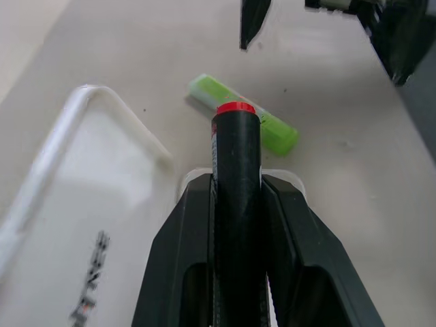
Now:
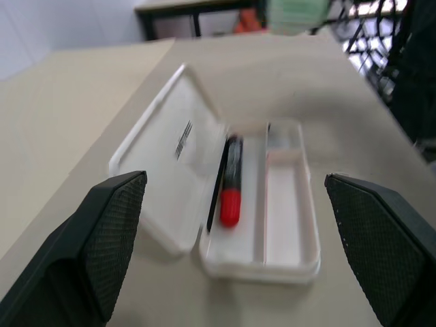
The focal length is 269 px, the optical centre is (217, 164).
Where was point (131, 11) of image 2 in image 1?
out of view
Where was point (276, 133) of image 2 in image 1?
hidden
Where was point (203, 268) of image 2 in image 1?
out of view
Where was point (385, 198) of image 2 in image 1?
on the gripper
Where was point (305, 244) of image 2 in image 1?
out of view
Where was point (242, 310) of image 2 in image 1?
out of view
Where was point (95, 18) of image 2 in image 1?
out of view
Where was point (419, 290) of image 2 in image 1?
on the gripper
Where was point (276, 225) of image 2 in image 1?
out of view
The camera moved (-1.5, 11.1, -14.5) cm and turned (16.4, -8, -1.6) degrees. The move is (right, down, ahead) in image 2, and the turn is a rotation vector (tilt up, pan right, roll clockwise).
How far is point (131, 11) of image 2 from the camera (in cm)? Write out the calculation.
Match in image 1: out of view, so can't triangulate
Depth by eye ≈ 101.3 cm
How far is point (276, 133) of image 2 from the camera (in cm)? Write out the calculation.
Match in image 1: hidden, so can't triangulate
Depth by eye ≈ 30.5 cm
